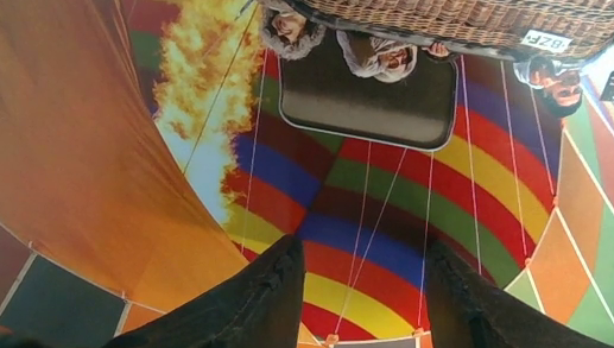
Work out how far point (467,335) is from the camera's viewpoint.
The depth is 8.2 centimeters.
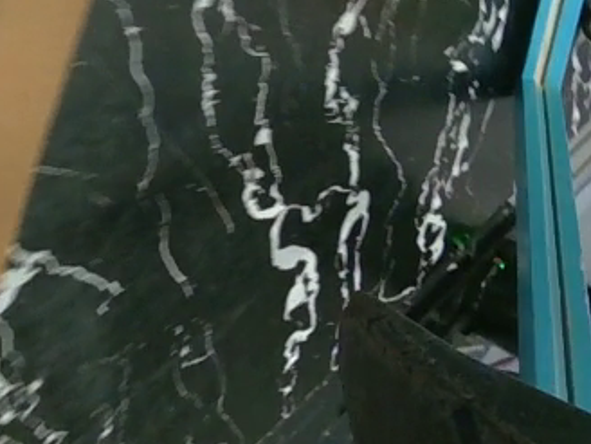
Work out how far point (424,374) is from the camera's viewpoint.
The depth is 10.3 centimeters.
